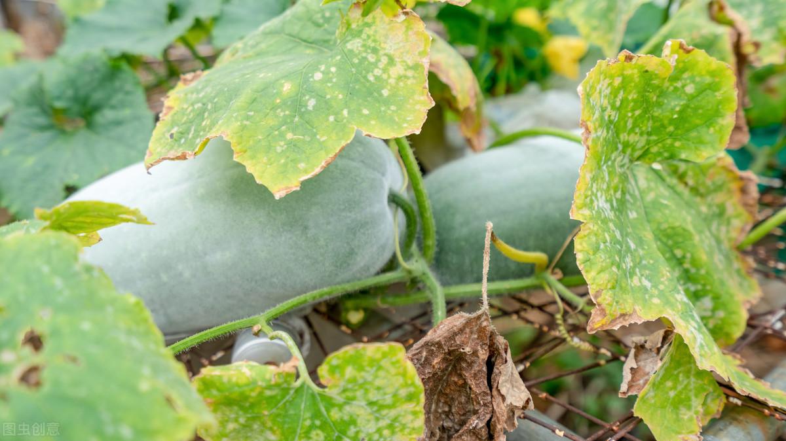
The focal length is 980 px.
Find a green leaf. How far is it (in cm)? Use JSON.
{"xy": [312, 409], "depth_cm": 78.2}
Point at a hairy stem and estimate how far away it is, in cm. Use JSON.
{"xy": [458, 292], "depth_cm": 101.6}
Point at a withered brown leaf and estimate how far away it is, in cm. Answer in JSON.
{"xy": [468, 380], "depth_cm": 84.0}
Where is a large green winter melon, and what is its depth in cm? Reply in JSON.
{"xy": [243, 232], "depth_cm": 96.6}
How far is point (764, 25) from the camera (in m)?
1.160
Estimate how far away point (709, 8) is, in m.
1.175
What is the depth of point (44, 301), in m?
0.649
